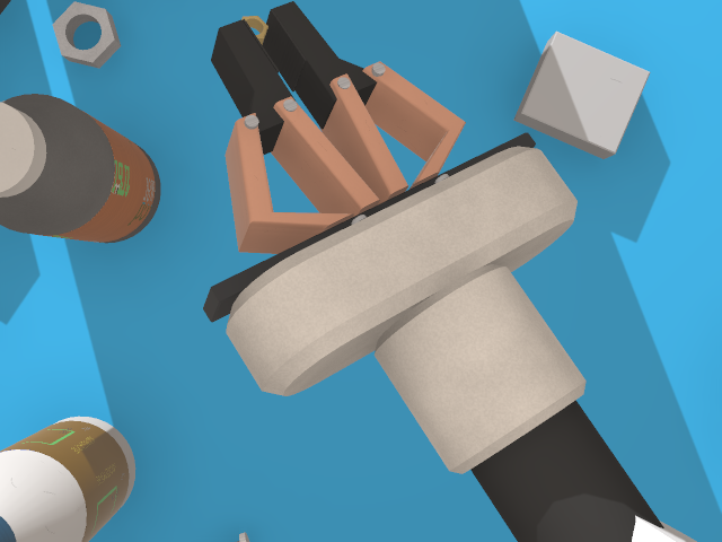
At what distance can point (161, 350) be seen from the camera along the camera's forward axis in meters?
0.480

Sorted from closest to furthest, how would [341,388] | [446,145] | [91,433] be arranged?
1. [446,145]
2. [91,433]
3. [341,388]

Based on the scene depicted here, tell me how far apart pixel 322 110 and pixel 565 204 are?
0.090m

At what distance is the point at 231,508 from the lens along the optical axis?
18.89 inches

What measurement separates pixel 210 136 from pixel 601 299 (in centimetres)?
20.3

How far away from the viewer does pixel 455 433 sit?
30.4 centimetres

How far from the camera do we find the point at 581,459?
0.301m

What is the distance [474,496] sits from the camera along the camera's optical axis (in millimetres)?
482

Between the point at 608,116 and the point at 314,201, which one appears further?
the point at 608,116

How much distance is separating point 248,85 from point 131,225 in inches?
5.47

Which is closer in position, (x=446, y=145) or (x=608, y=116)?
(x=446, y=145)

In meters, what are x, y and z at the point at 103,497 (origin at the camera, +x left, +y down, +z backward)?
(0.107, 0.093, -0.415)

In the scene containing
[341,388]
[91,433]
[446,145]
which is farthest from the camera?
[341,388]

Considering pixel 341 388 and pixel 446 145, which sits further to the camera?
pixel 341 388

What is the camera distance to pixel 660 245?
483mm

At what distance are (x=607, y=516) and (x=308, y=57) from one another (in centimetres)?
17.8

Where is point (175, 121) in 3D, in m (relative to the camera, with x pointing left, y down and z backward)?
(0.089, -0.071, -0.480)

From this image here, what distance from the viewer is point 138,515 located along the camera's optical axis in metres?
0.479

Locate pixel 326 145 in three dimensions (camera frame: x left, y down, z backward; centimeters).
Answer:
(1.1, -4.1, -32.9)

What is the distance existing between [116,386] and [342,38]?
0.198 m

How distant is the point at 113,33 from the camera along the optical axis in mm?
468

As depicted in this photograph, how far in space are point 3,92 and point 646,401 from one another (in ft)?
1.120

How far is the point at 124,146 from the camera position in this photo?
415 mm
